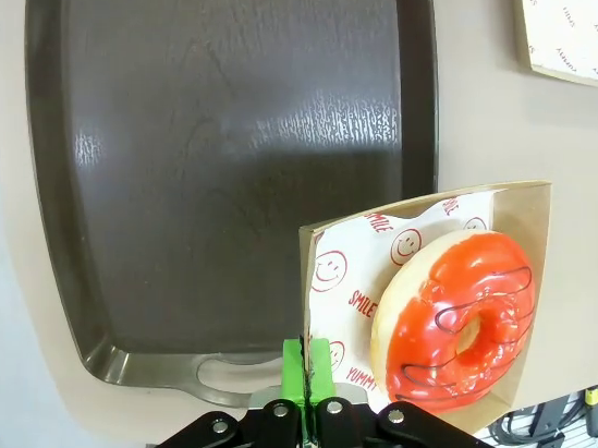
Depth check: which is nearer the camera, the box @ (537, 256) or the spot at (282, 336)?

the box @ (537, 256)

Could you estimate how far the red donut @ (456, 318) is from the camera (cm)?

14.9 centimetres

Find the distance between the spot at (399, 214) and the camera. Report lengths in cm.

15.3 centimetres

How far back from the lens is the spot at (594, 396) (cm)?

51.7 centimetres

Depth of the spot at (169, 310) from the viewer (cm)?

30.4 centimetres

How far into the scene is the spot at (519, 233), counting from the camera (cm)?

17.2 centimetres

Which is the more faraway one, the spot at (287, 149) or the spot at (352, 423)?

the spot at (287, 149)

